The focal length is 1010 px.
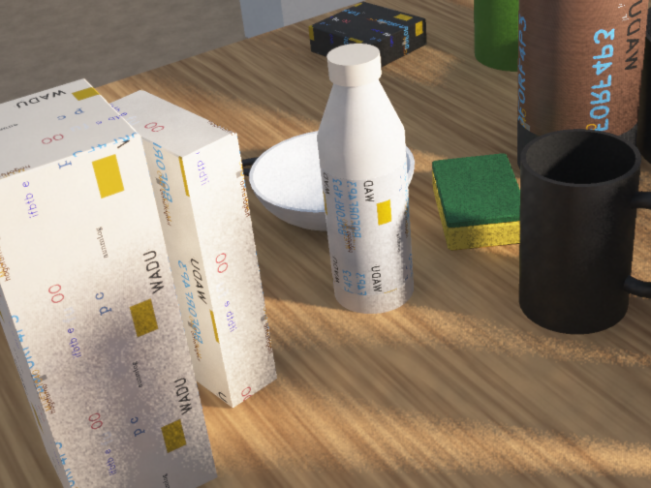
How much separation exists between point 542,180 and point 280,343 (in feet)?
0.623

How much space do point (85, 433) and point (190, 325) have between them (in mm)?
110

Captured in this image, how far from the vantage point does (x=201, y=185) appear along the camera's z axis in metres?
0.504

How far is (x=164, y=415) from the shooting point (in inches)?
19.66

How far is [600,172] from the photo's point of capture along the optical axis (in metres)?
0.610

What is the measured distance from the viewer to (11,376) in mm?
626

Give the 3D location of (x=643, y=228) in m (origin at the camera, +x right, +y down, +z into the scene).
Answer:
(0.219, -0.010, 0.691)

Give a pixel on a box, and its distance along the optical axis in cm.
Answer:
(371,30), 95.9 cm

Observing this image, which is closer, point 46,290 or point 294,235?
point 46,290

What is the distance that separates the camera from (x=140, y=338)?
0.471 metres

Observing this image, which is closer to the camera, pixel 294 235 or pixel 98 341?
pixel 98 341

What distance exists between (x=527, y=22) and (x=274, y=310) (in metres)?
0.265

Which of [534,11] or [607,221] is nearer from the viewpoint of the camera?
[607,221]

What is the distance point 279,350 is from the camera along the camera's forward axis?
2.041 feet

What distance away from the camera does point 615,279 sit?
0.590 m

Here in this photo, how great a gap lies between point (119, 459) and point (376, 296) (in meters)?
0.206

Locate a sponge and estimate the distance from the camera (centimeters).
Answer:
(477, 200), 69.5 centimeters

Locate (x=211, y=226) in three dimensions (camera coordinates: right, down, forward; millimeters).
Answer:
(-59, -9, 519)

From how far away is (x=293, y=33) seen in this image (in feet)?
3.427
